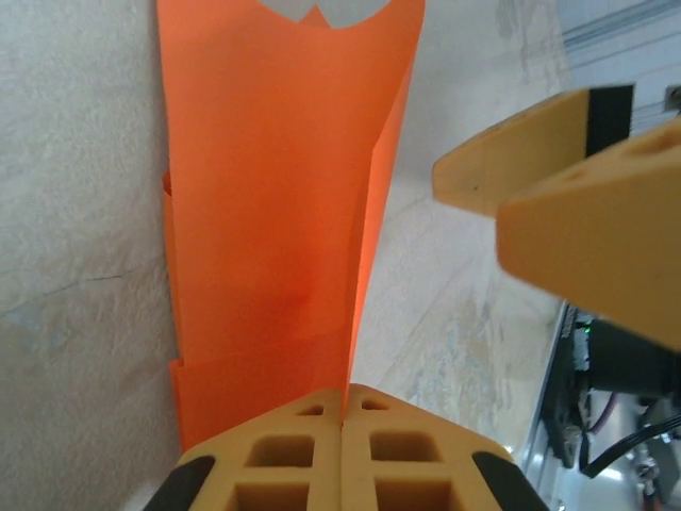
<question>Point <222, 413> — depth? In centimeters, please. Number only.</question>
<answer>10.6</answer>
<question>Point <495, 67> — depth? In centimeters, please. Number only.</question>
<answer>28.5</answer>
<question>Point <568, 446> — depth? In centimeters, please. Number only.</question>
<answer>32.2</answer>
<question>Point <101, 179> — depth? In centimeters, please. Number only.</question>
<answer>8.9</answer>
